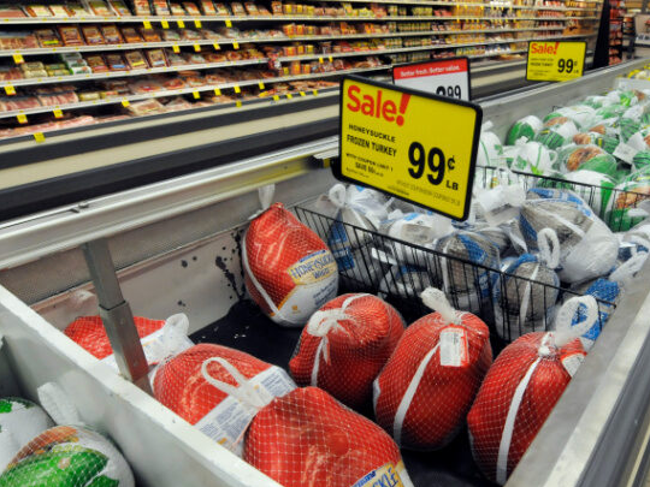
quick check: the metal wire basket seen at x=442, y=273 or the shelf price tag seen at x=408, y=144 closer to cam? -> shelf price tag
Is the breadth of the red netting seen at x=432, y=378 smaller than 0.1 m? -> No.
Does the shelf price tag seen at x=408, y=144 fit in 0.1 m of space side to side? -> No.
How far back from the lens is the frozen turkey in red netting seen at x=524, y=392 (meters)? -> 1.17
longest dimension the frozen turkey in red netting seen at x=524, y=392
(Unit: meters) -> 0.38
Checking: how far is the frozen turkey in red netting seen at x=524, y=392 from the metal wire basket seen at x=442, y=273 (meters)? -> 0.44
